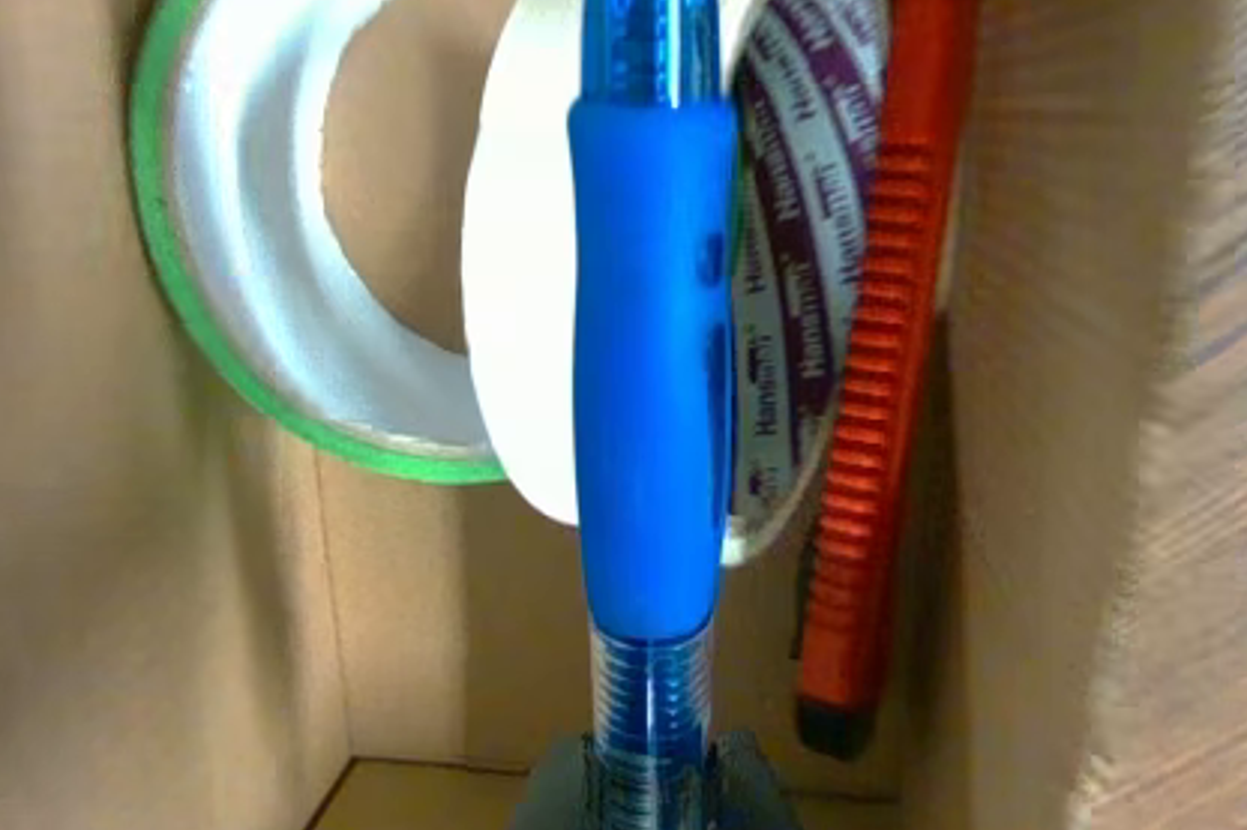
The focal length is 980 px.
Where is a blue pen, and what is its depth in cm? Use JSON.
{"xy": [648, 127], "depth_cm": 6.4}
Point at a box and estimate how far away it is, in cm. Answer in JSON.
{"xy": [103, 621], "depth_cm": 14.7}
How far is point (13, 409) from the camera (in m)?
0.127
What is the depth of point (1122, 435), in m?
0.097
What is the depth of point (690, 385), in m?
0.070
